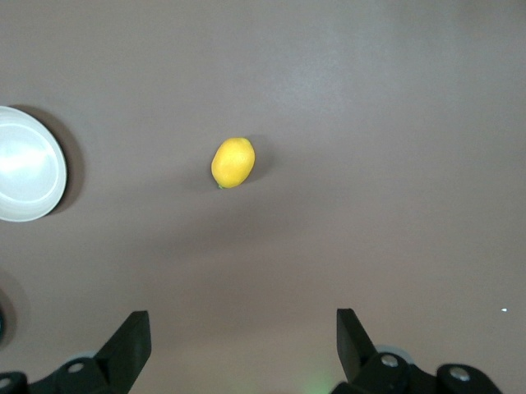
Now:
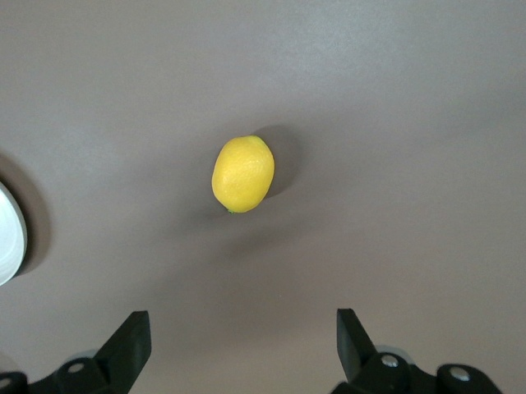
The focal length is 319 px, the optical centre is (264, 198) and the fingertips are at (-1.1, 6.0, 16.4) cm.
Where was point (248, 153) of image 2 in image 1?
[239, 148]
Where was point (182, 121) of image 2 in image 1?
[197, 120]
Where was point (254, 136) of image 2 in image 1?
[244, 138]
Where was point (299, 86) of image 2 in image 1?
[278, 112]
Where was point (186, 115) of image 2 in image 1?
[201, 117]
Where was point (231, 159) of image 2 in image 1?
[228, 150]
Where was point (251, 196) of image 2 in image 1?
[237, 176]
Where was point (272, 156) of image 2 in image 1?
[254, 152]
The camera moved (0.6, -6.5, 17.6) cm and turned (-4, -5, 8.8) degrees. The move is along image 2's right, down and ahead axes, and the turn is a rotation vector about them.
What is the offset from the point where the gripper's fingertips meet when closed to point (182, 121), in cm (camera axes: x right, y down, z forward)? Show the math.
Match in image 1: (197, 120)
Lens distortion: small
Without the rotation = (197, 120) rotated by (4, 5, -8.8) degrees = (212, 107)
Parallax in x = 212 - 182 = 30 px
Pixels from centre = 212 - 264 = -52 px
Depth = (focal length * move right - pixels from centre * move ahead) / parallax = (319 * 0.6 - (-52) * 17.6) / 30 = (191.4 - (-915.2)) / 30 = 1106.6 / 30 = 36.9 cm
Right of the camera = (x - centre x) * depth / focal length = (182 - 264) * 36.9 / 319 = -9.5 cm
Down from the camera = (y - centre y) * depth / focal length = (121 - 198) * 36.9 / 319 = -8.9 cm
From the fingertips = (right, down, depth) - fingertips = (-9.5, -8.9, 36.9) - (-1.1, 6.0, 16.4) = (-8.4, -14.9, 20.5) cm
Is that point where the fingertips would close? no
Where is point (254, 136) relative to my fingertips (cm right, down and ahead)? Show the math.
Match in image 1: (244, 138)
Lens distortion: small
Without the rotation = (244, 138) rotated by (4, 5, -8.8) degrees = (261, 117)
Parallax in y = 117 - 136 = -19 px
Pixels from centre = 117 - 198 = -81 px
Depth = (focal length * move down - pixels from centre * move ahead) / parallax = (319 * (-6.5) - (-81) * 17.6) / (-19) = (-2073.5 - (-1425.6)) / (-19) = -647.9 / (-19) = 34.1 cm
Right of the camera = (x - centre x) * depth / focal length = (254 - 264) * 34.1 / 319 = -1.1 cm
Down from the camera = (y - centre y) * depth / focal length = (136 - 198) * 34.1 / 319 = -6.6 cm
From the fingertips = (right, down, depth) - fingertips = (-1.1, -6.6, 34.1) - (-1.1, 6.0, 16.4) = (0.0, -12.6, 17.7) cm
Is that point where the fingertips would close? no
